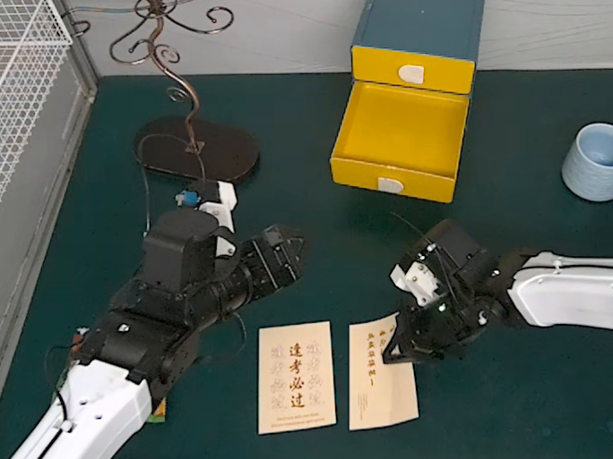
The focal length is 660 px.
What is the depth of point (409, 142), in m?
1.04
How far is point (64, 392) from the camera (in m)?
0.52
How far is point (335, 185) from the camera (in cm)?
100.6
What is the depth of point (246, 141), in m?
1.12
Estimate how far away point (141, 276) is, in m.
0.60
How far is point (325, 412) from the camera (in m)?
0.85
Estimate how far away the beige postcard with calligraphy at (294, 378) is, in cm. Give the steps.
Actual size: about 9.8 cm
Edge pixels: (257, 380), (331, 375)
Size in pixels = sqrt((331 - 257)^2 + (380 - 375)^2) = 74 px
Distance from the camera = focal length * actual size / size in pixels = 660 * 9.8 / 74 = 87.4 cm
